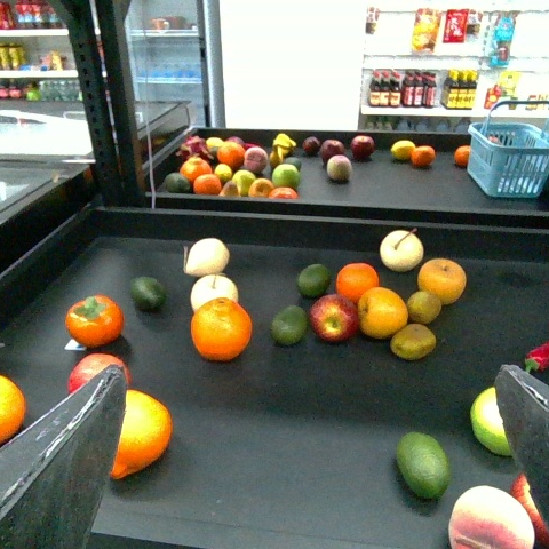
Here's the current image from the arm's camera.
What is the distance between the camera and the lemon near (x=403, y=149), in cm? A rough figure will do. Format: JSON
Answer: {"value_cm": 164}
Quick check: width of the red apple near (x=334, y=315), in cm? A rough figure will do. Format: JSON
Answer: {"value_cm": 8}
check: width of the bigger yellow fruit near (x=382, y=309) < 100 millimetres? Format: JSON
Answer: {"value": true}
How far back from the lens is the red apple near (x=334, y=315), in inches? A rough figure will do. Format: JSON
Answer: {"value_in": 29}
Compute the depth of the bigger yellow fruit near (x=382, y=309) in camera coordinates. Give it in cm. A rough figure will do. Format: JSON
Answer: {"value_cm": 74}
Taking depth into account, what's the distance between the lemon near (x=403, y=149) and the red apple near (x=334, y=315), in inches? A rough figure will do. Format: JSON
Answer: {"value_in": 44}
